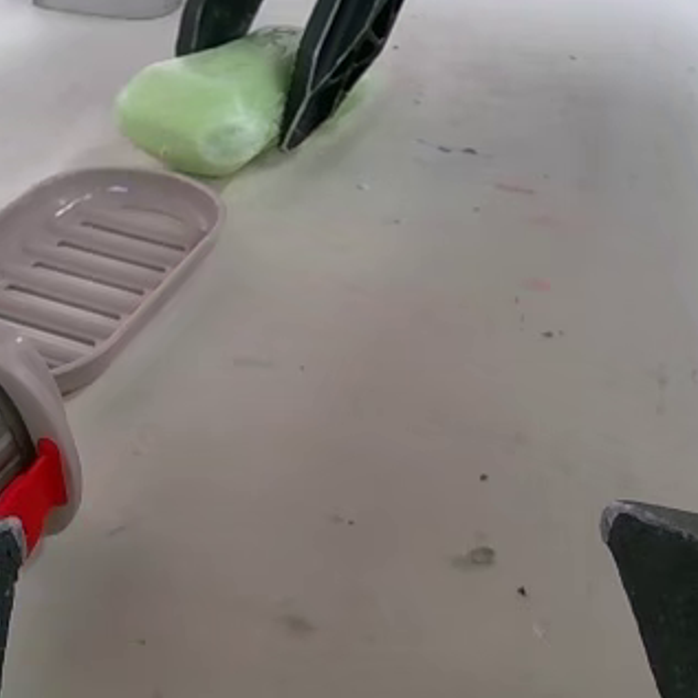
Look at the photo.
**Which side of the image, left or right, is nearer to the red latch?**
Left

**If this photo were printed on clear film and viewed from the back, would the green soap bar be on the right or left of the red latch?**
Left

**Would the green soap bar be in the half of this photo touching the neighbouring image if the neighbour went on the right?**
No

**To make the red latch as far from the camera as the green soap bar, which way would the red latch need to move, away from the camera or toward the camera?**
Away from the camera

**Rotating the picture 90 degrees counterclockwise, which would sit farther right, the red latch or the green soap bar?**
The red latch

